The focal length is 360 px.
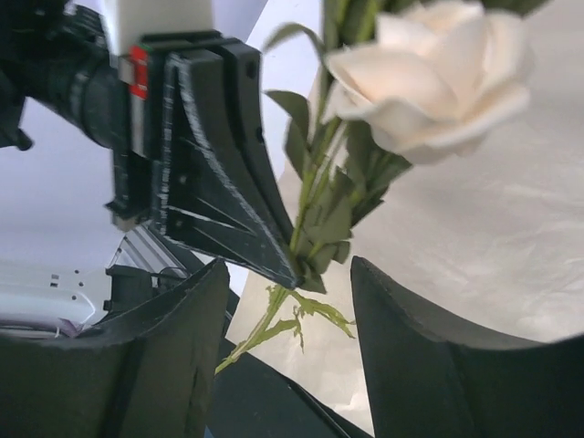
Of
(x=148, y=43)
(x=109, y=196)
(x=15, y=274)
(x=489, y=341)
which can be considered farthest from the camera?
(x=109, y=196)

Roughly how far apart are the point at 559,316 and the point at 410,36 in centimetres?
30.1

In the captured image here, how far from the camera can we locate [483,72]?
0.087 meters

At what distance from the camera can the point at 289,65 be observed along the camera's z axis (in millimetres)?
624

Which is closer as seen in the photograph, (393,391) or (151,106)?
(393,391)

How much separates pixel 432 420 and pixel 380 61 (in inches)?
3.18

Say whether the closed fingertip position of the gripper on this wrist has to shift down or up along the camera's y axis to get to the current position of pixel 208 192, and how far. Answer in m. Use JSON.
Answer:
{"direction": "up", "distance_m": 0.033}

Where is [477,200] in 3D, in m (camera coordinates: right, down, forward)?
(0.186, -0.024, 0.356)

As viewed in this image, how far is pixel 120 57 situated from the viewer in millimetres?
140

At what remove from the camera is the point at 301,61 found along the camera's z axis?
1.987 feet

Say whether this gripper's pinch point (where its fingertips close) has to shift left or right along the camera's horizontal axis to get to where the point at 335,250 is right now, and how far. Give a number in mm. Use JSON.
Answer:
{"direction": "right", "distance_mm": 21}

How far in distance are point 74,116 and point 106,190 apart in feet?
2.037

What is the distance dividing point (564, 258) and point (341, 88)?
0.991 ft

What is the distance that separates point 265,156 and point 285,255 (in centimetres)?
5.3

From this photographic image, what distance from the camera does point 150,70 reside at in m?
0.140

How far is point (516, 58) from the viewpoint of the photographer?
8.4 cm

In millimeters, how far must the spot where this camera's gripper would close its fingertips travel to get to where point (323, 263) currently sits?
32

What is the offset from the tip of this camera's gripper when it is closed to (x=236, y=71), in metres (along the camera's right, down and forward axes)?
(-0.024, -0.087, 0.012)

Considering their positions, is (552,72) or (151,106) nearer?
(151,106)

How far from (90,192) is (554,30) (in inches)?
30.93

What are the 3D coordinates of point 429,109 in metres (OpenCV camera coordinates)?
(0.034, -0.028, 0.088)

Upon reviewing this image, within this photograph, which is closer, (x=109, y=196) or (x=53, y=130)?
(x=53, y=130)

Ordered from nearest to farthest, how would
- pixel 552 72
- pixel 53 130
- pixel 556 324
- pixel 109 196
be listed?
pixel 556 324 → pixel 552 72 → pixel 53 130 → pixel 109 196

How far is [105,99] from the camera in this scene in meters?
0.170

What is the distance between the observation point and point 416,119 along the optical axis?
0.294 feet

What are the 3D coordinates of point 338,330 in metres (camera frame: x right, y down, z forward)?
(0.052, 0.122, 0.404)

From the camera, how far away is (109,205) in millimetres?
185
